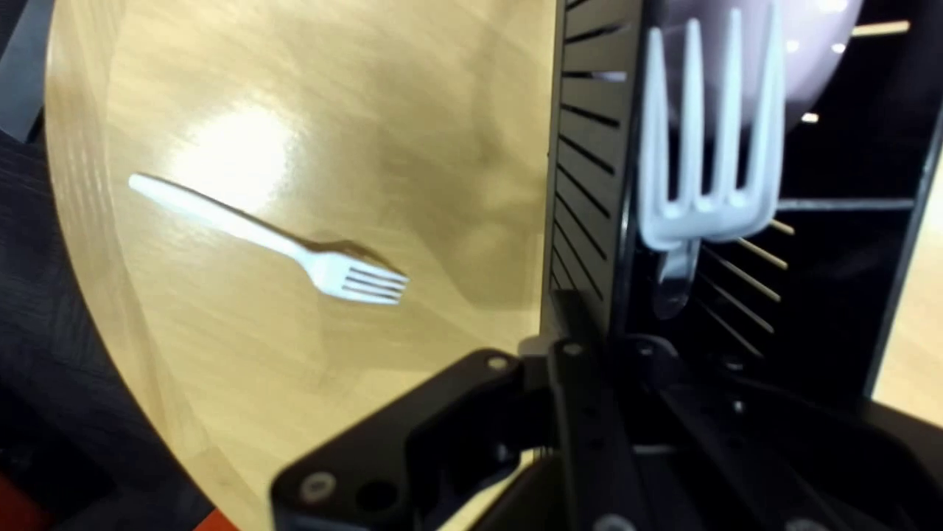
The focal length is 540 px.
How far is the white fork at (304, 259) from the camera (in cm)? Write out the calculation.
Physical span ≈ 15.1 cm
Opposite edges: (144, 195), (399, 298)
Span in the image = √((399 − 144)² + (298 − 195)²) = 275 px
Depth = focal length × physical span / span in the image = 540 × 15.1 / 275 = 29.7 cm
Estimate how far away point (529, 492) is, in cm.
8.7
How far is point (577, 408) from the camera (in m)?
0.10
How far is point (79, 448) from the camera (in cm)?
103.2
